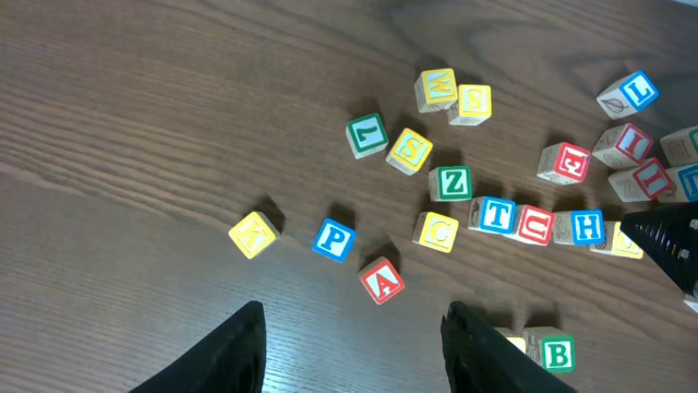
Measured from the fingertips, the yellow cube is 8.8 in away.
